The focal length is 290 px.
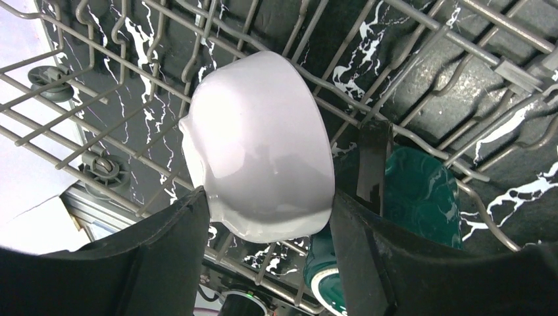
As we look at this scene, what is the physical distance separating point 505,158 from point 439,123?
4.7cm

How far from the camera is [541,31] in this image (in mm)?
131

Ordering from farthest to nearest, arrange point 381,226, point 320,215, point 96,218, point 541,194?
point 96,218, point 541,194, point 320,215, point 381,226

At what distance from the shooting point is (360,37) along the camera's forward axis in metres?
0.159

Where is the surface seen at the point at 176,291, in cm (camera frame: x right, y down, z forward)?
(-3.3, 4.4, 9.5)

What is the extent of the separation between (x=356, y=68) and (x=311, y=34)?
34 millimetres

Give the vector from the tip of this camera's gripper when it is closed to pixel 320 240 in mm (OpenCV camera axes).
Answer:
(28, 27, 10)

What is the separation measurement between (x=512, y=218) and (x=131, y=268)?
0.784ft

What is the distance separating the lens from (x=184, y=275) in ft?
0.343

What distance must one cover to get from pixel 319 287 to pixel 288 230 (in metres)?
0.050

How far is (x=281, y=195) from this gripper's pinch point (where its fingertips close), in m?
0.026

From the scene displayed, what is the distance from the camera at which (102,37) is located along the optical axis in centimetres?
22.3

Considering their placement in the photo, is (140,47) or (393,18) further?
(140,47)

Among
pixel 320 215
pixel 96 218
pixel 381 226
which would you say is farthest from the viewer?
pixel 96 218

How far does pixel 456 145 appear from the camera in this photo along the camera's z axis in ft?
0.584

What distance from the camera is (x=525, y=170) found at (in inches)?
6.80

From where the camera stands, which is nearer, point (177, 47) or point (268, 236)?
point (268, 236)

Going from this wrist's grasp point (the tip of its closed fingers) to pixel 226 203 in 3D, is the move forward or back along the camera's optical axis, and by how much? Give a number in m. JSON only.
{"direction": "back", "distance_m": 0.018}

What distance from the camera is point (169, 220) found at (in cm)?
9.7

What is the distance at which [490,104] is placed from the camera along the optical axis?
0.156 m

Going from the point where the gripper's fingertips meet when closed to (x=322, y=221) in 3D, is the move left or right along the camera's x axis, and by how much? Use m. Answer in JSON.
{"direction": "right", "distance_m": 0.026}

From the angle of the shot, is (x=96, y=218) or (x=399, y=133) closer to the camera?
(x=399, y=133)

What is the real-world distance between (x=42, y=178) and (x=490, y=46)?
49.7 cm

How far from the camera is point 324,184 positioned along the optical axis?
0.126 m

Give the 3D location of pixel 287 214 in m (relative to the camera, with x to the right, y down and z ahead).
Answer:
(0.006, 0.024, 0.128)

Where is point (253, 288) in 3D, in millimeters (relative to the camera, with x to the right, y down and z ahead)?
(-29, 181, 401)

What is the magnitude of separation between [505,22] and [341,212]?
0.384 ft
